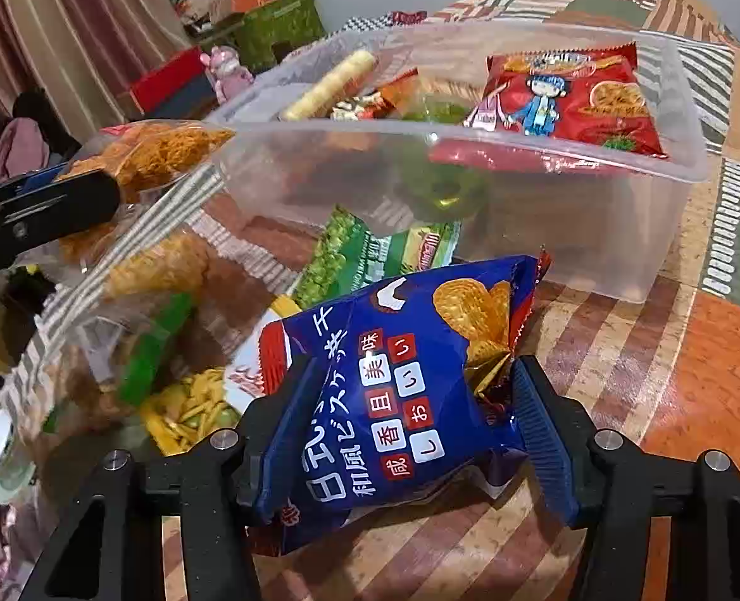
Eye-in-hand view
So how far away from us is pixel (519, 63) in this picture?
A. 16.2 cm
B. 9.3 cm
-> A
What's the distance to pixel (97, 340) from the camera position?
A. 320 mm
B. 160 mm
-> B
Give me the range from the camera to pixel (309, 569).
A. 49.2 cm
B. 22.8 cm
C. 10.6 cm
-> C
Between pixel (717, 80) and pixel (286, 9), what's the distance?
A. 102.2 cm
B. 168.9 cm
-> B
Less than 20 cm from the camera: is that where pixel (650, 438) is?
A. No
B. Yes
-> B
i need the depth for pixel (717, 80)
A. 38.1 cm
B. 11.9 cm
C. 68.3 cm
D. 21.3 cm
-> D
